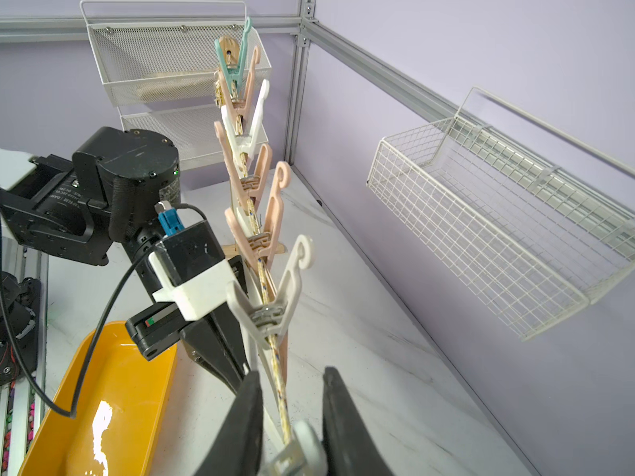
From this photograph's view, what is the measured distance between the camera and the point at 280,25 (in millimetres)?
657

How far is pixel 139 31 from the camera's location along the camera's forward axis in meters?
0.497

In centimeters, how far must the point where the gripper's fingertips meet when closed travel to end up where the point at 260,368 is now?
18.9

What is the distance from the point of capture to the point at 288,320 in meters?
0.135

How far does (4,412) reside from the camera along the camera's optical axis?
1.306 feet

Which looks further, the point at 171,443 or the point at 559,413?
the point at 559,413

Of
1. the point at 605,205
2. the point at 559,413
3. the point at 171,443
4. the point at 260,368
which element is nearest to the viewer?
the point at 260,368

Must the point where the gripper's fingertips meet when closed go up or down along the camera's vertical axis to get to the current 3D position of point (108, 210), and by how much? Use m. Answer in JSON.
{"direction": "up", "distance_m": 0.071}

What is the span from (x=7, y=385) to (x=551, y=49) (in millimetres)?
945

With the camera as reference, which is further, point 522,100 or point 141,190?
point 522,100

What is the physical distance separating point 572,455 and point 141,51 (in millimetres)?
1035

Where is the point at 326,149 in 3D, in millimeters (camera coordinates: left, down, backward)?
(-21, -242, -785)

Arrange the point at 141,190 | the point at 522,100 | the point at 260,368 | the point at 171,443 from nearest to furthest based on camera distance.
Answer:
the point at 141,190, the point at 260,368, the point at 522,100, the point at 171,443

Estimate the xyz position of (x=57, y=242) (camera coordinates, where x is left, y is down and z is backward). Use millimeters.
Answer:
(234, 4, -216)

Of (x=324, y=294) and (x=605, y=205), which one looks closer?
(x=605, y=205)

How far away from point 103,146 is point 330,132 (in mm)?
630

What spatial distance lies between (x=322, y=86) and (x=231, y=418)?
2.544 feet

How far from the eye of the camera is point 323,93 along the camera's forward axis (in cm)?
72.4

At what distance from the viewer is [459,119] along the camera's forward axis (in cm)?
43.9

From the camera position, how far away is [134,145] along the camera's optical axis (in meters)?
0.196

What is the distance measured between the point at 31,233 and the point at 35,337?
0.422m

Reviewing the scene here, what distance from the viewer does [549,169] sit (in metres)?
0.372

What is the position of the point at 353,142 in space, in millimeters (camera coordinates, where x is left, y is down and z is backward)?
(-85, -224, -685)

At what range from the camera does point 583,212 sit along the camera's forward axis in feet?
1.187

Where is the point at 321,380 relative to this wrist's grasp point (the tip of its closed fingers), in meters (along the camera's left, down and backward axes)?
(-0.015, 0.213, -0.441)

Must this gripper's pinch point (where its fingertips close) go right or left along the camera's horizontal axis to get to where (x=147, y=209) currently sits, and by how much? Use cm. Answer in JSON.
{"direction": "left", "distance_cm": 13.0}

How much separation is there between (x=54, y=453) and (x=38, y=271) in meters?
0.380
